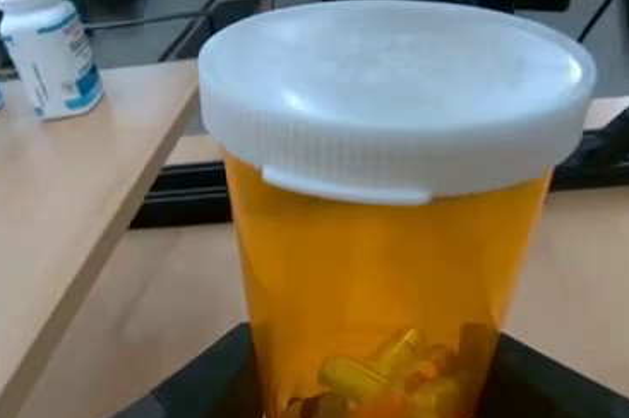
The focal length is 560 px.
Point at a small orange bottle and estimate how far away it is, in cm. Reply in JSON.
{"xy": [395, 108], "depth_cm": 5.7}
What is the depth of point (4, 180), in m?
0.297
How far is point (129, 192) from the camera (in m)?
0.270
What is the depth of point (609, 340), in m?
0.343
